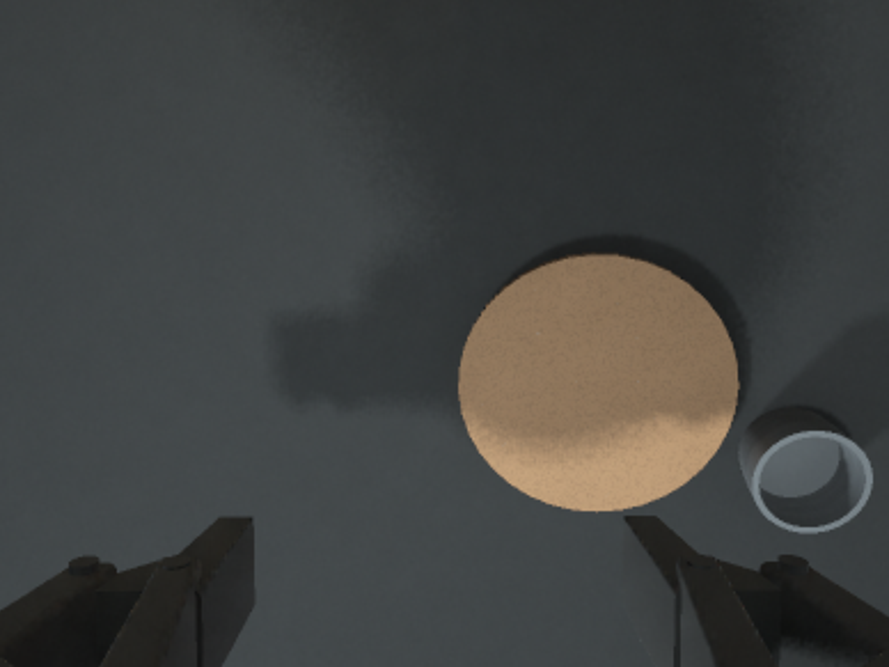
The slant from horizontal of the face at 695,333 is 0°.
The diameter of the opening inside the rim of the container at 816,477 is 1.2 inches.
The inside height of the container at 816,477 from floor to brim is 0.6 inches.
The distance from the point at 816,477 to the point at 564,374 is 3.5 inches.
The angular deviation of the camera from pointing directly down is 19°.
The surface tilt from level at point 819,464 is 0°.
